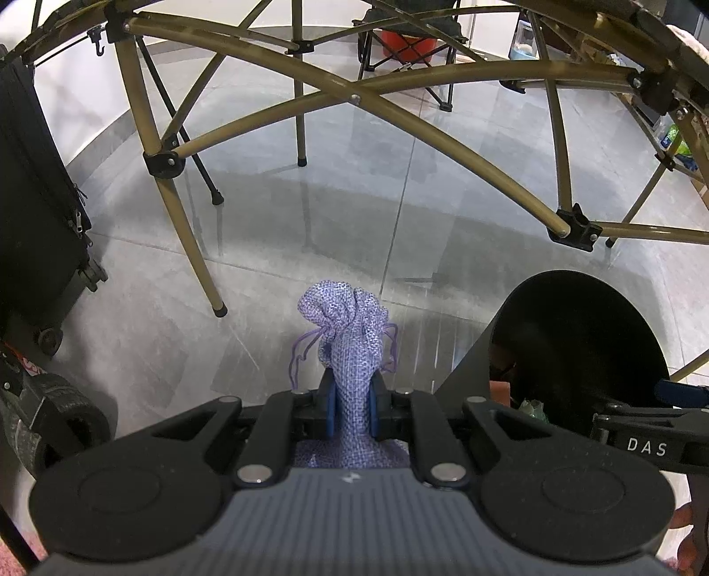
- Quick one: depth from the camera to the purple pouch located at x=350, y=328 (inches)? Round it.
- 6 inches
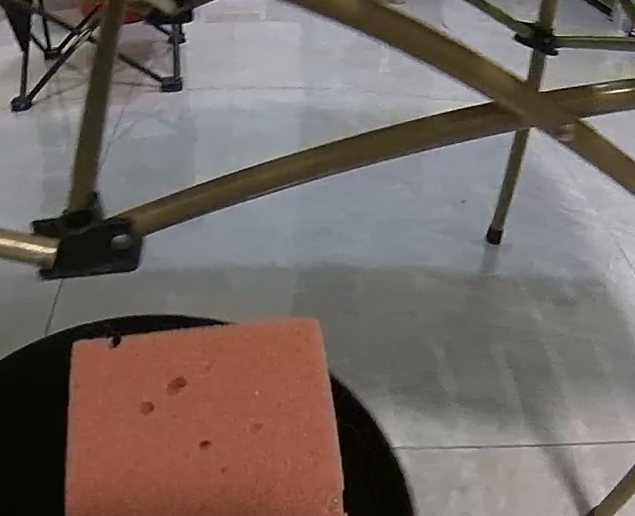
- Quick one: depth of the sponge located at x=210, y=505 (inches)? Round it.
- 5 inches
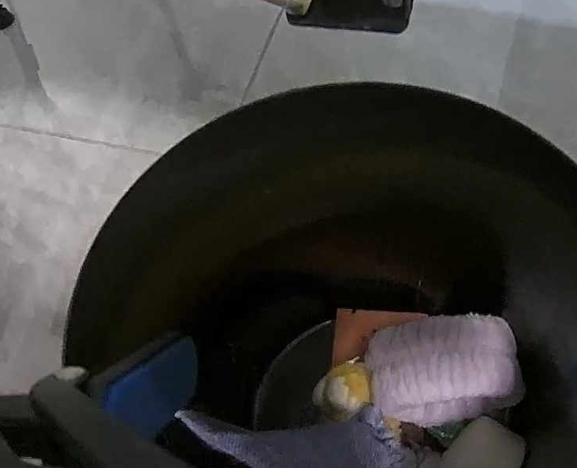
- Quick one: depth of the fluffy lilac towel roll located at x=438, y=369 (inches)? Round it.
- 13 inches
